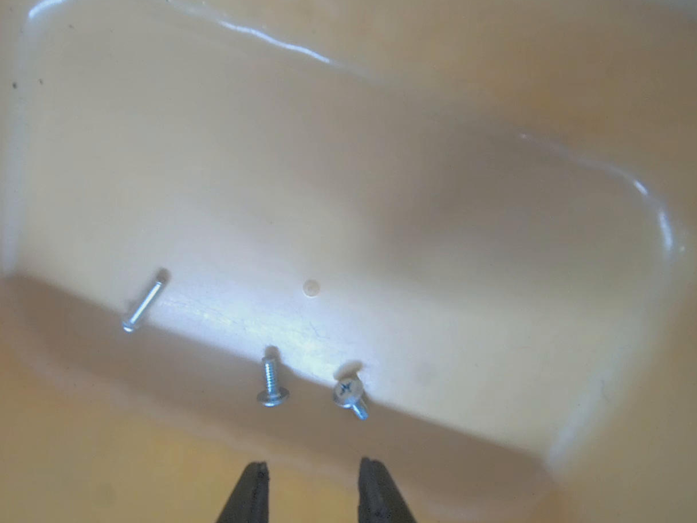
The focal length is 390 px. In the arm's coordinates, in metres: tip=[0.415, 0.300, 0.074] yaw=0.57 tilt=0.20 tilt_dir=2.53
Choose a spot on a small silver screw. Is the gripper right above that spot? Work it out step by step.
Small silver screw: pixel (274, 394)
Going straight down, the gripper lands at: (326, 360)
Gap right in the picture ≈ -0.021 m
Gap up in the picture ≈ -0.014 m
Picture right, in the arm's axes = (cos(yaw), sin(yaw)) = (cos(0.57), sin(0.57)) = (0.842, 0.540)
Picture up, in the arm's axes = (-sin(yaw), cos(yaw)) = (-0.540, 0.842)
Move = gap right × picture right + gap up × picture up = -0.021 × (0.842, 0.540) + (-0.014) × (-0.540, 0.842) = (-0.010, -0.023) m
Goal = tip + move = (0.415, 0.300) + (-0.010, -0.023) = (0.405, 0.277) m
Distance to move = √((-0.010)² + (-0.023)²) = 0.025 m
Lined up (within 0.02 m)? 0.025 ≥ 0.02, so no
